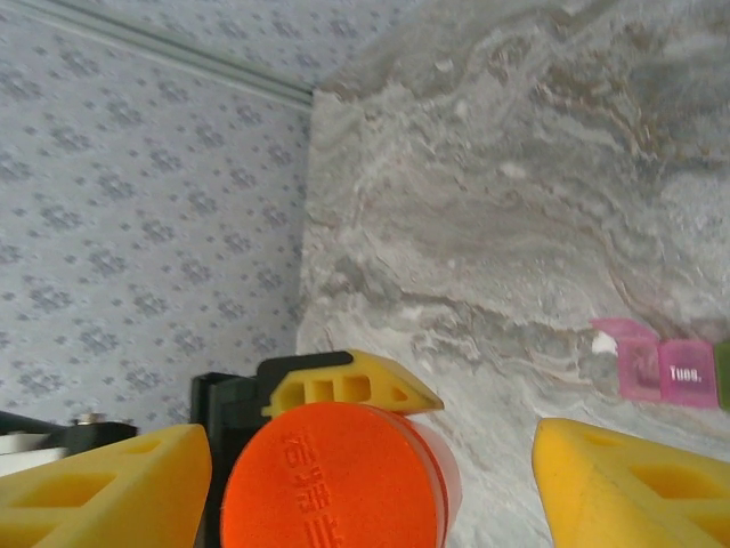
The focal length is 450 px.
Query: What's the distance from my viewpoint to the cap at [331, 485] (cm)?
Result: About 10.0 centimetres.
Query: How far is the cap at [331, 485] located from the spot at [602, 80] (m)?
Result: I get 0.386 metres.
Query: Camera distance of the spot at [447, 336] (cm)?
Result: The spot at [447, 336] sits about 47.3 centimetres away.
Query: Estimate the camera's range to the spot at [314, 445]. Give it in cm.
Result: Roughly 10.4 centimetres from the viewpoint.
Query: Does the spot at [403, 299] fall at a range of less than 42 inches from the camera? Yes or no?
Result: Yes
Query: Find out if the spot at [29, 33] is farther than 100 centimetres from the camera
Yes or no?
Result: No
